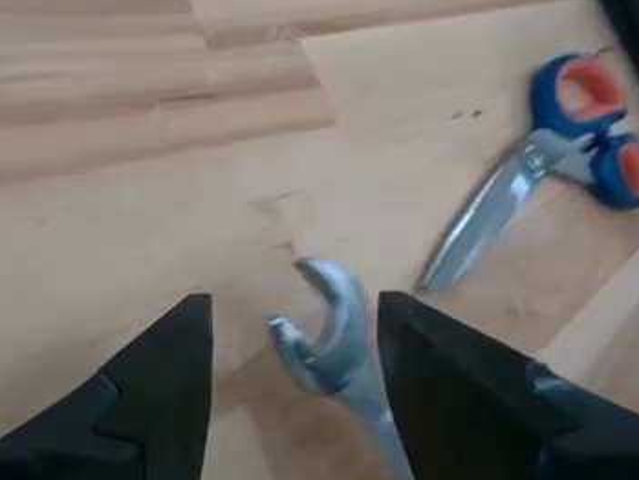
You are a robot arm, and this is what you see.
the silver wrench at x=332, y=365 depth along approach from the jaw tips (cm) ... 3.2
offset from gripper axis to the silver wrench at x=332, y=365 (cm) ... 1.4 right; 3.4 down
